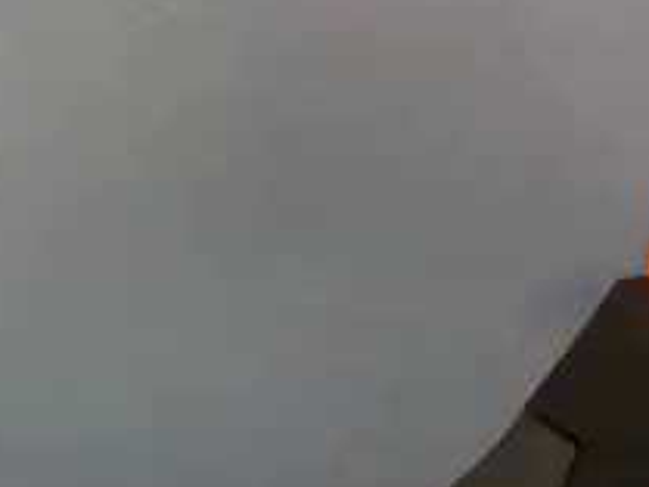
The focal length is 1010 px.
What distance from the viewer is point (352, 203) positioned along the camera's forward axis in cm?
11.5

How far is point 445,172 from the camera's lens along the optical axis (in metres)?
0.115

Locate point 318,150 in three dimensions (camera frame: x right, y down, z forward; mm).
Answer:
(0, -10, 114)

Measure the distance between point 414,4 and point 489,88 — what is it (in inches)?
0.50

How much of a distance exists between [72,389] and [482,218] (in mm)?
47

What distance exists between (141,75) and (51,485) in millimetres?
44

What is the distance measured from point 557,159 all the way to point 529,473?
5.8cm

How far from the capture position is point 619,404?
2.80 inches

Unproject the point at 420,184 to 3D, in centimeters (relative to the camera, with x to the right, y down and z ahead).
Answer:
(1.1, -0.7, 11.5)

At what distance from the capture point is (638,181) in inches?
4.53

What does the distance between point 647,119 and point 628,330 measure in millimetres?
38

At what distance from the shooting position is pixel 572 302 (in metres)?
0.116

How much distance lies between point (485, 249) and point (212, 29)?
0.038 meters

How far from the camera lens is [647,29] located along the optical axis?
11.3cm

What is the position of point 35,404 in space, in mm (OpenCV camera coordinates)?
(-29, 16, 117)

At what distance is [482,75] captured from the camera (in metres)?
0.114

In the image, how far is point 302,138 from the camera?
0.114m

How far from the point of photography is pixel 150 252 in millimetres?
116
